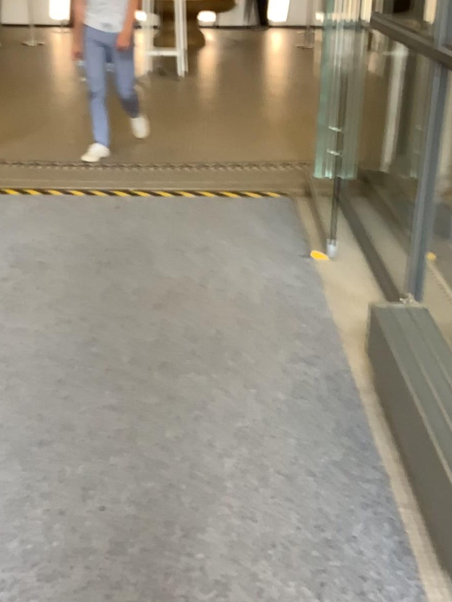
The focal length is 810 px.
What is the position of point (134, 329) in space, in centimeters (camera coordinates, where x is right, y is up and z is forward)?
(-38, -12, 337)

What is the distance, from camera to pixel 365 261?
4.09 meters

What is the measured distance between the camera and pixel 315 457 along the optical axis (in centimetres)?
257

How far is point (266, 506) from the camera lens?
92.7 inches

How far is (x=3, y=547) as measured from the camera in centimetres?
216

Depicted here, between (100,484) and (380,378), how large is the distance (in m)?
0.92

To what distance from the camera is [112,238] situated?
4351 millimetres

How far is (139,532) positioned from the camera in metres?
2.24

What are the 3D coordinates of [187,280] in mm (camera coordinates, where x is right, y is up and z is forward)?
(-183, 100, 3856)

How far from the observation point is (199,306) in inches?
141

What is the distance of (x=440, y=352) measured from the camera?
8.55 feet

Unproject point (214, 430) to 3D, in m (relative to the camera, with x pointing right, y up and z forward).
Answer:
(-0.04, -0.43, 2.70)

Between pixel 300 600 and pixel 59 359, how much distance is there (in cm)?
145

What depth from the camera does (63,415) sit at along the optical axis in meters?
2.75

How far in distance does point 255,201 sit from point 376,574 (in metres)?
3.14
